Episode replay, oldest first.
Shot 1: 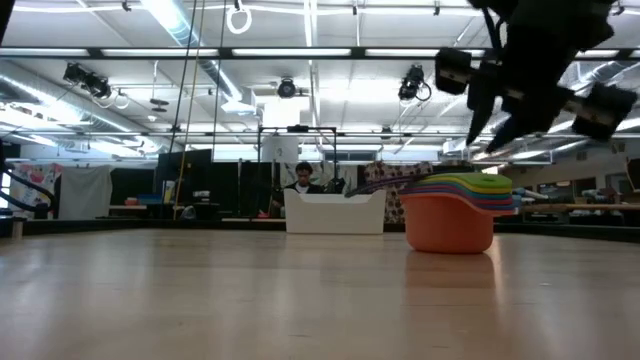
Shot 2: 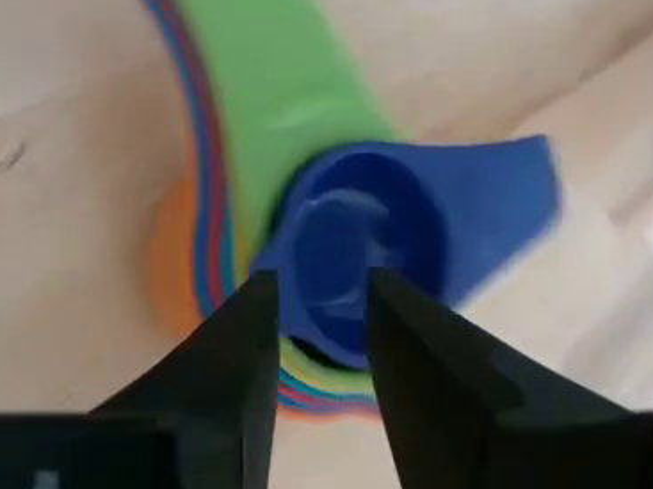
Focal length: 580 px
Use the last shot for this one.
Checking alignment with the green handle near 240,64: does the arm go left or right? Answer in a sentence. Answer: I'd say left.
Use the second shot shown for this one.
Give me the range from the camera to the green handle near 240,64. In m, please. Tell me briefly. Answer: About 0.139 metres.
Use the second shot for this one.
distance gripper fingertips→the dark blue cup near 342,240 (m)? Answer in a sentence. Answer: I estimate 0.038 metres.
